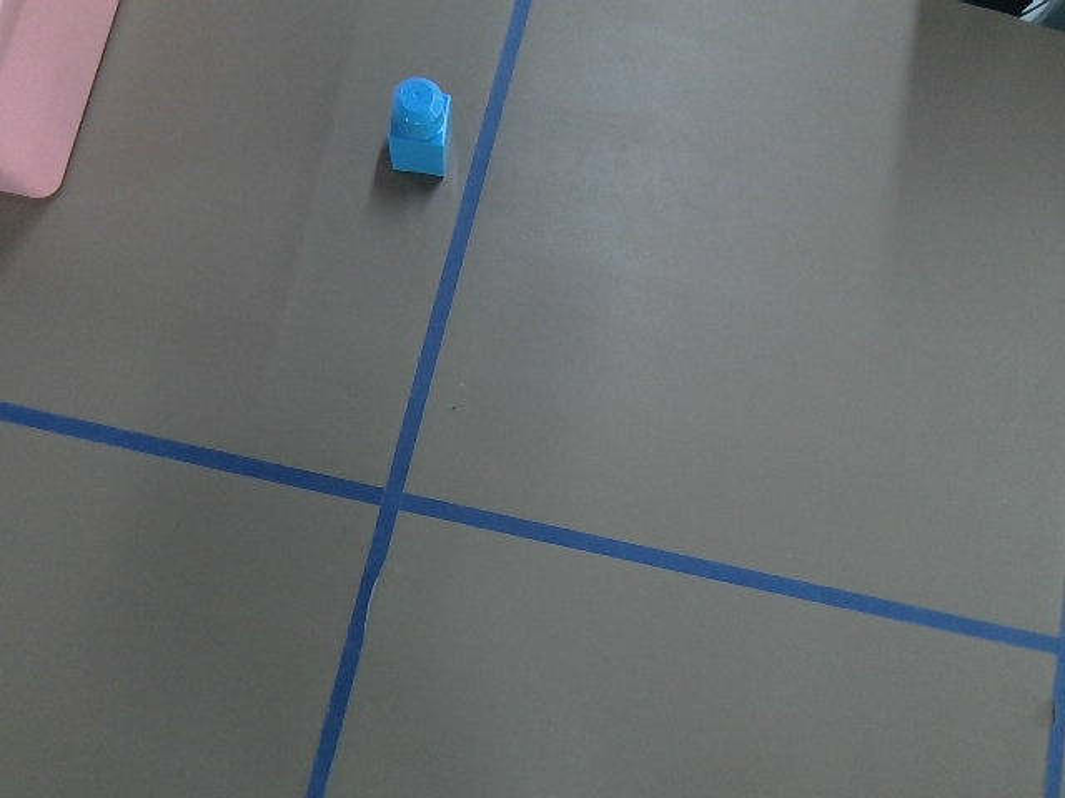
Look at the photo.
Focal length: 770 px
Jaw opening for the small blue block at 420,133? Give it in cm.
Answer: 3.1 centimetres.
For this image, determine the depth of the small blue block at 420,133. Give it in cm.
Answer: 41.4 centimetres.
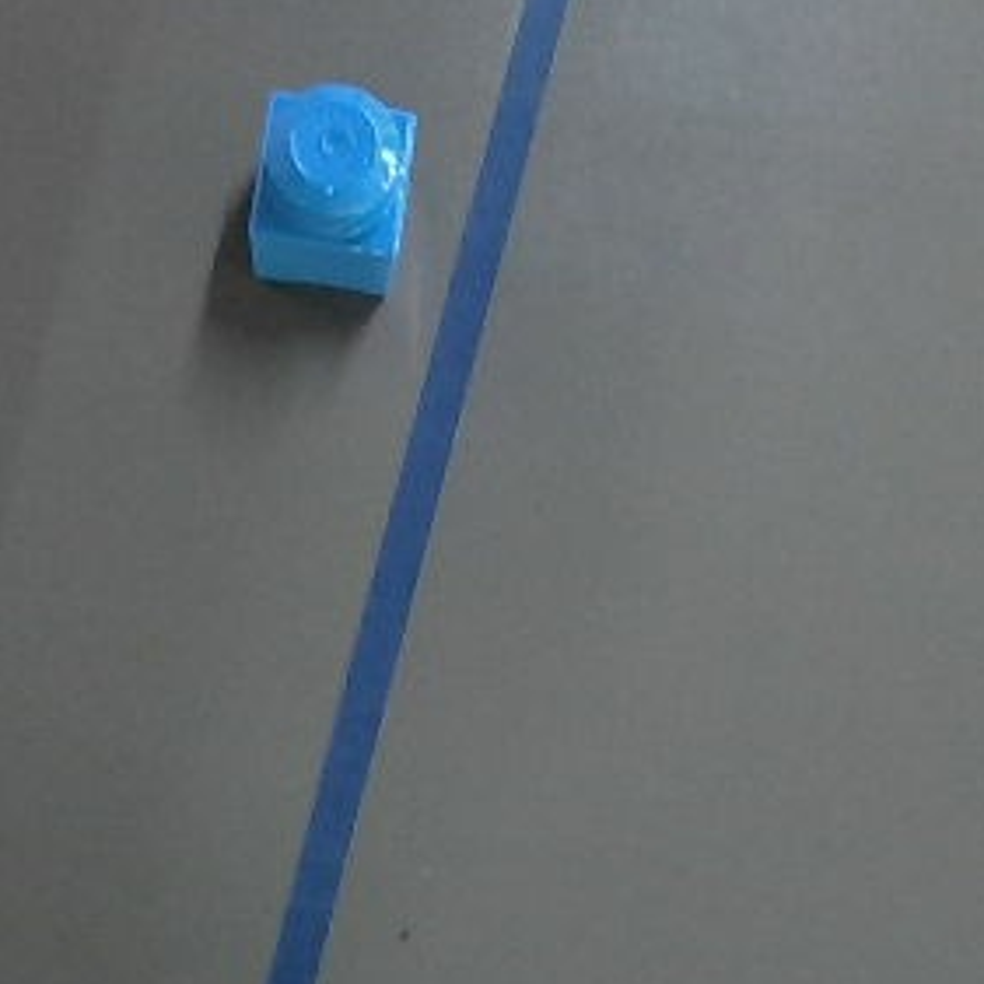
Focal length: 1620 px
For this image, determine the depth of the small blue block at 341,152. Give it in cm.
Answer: 31.6 centimetres.
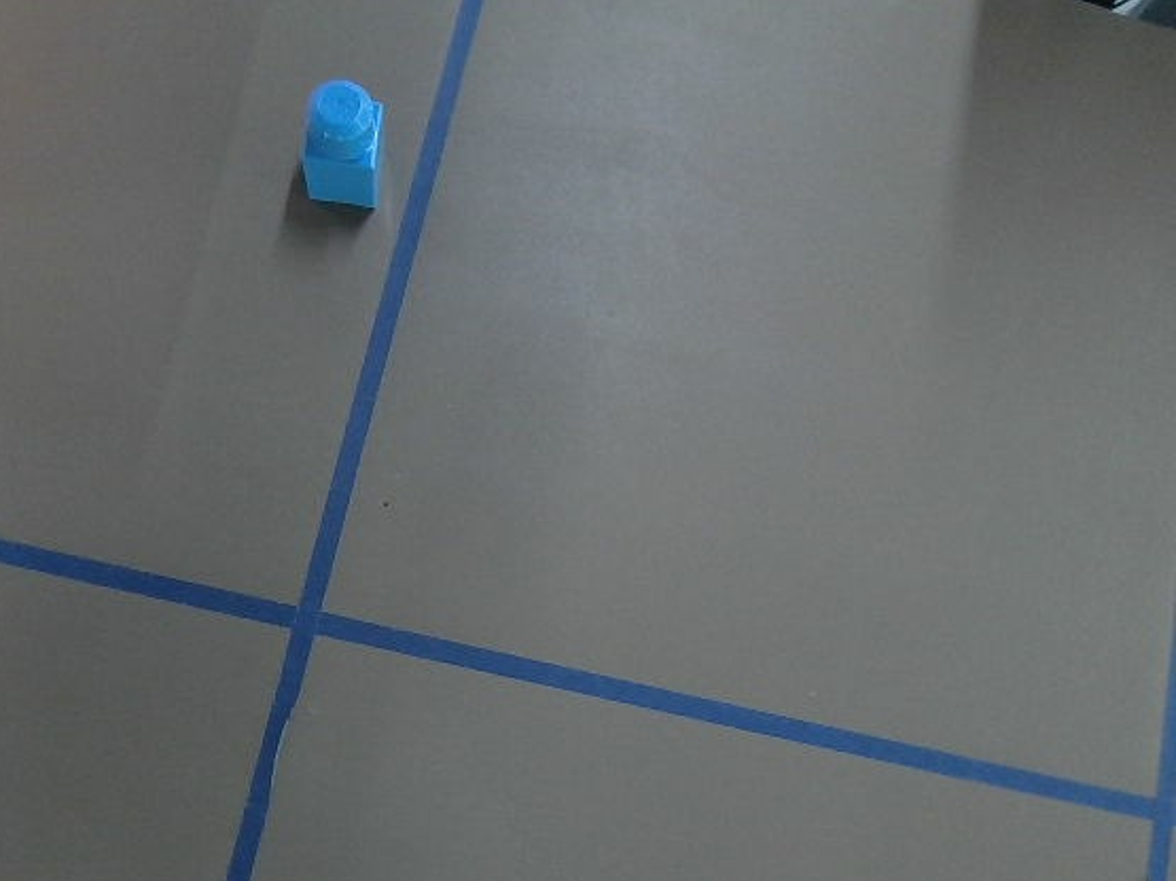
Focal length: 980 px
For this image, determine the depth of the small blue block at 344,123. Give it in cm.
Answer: 40.1 centimetres.
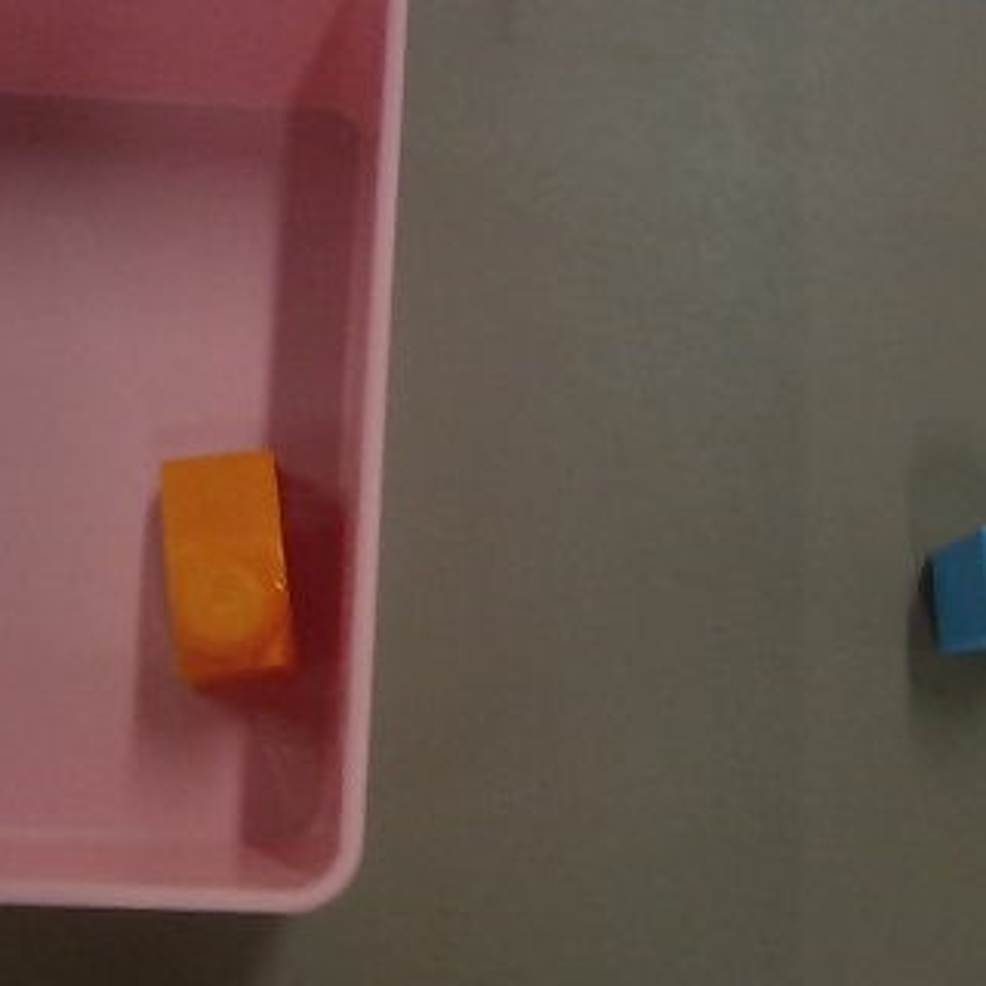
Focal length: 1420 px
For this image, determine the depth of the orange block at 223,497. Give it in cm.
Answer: 38.2 centimetres.
